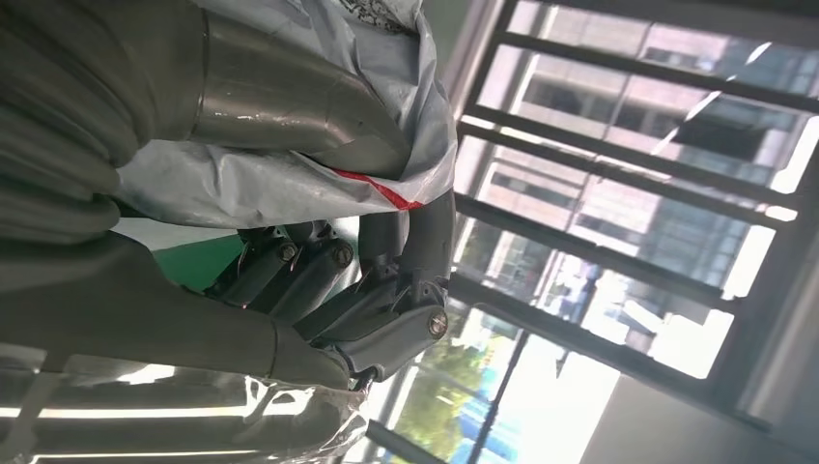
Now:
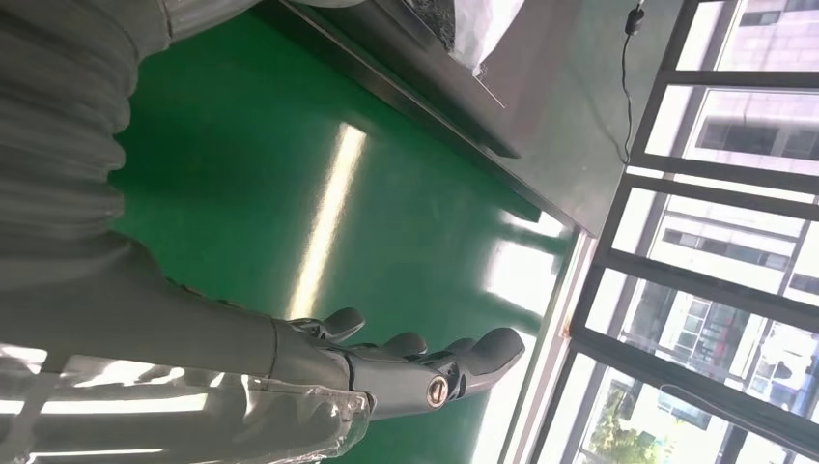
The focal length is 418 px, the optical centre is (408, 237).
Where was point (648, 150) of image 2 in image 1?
[480, 101]
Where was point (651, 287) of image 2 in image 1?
[481, 225]
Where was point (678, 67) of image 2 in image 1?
[509, 28]
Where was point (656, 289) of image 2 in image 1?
[485, 227]
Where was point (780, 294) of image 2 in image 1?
[566, 230]
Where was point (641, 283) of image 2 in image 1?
[470, 221]
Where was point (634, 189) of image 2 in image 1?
[467, 137]
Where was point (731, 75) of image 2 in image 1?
[553, 45]
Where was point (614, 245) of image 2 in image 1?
[454, 187]
